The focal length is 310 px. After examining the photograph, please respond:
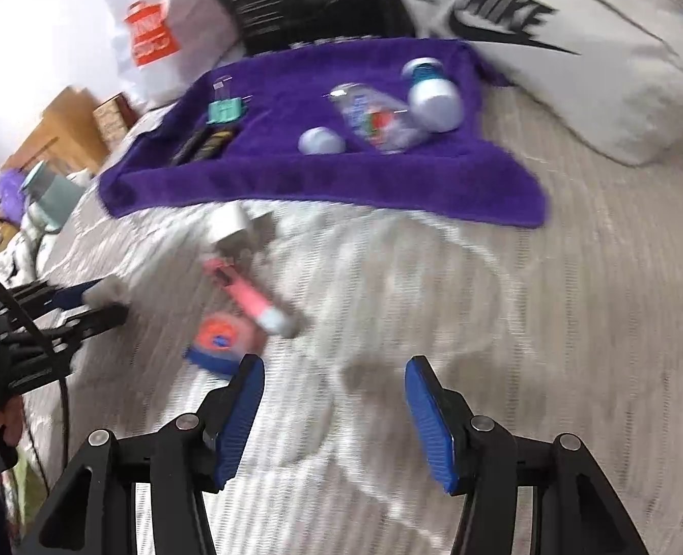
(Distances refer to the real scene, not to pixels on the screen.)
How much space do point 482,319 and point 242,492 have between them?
15.7 cm

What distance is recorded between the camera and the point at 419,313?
0.524 feet

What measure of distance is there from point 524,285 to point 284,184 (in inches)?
6.42

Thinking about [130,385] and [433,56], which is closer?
[130,385]

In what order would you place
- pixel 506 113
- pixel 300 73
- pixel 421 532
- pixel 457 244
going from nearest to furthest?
pixel 421 532 → pixel 457 244 → pixel 506 113 → pixel 300 73

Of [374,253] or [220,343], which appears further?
[374,253]

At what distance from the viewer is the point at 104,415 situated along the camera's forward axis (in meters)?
0.17

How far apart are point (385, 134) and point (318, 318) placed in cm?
12.9

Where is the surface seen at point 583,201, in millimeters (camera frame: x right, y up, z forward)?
(168, 53, 165)

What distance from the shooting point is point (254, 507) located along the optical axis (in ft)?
0.41

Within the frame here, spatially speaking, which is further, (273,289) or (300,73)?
(300,73)

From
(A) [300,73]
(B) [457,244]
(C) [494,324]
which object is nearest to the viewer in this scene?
(C) [494,324]

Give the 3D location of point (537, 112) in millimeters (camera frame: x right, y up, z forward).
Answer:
(178, 150, 213)

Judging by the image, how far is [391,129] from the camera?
0.630 ft

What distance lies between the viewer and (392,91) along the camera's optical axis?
0.835 ft

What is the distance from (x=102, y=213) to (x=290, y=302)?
0.31 metres

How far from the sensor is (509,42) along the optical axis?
180mm

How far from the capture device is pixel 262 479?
133 mm

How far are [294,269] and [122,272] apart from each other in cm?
17.7

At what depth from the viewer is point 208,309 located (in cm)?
19.2

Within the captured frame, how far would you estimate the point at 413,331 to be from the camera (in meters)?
0.16

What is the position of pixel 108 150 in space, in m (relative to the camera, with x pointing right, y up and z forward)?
(-0.708, 0.391, 0.703)

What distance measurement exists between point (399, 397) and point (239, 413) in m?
0.09
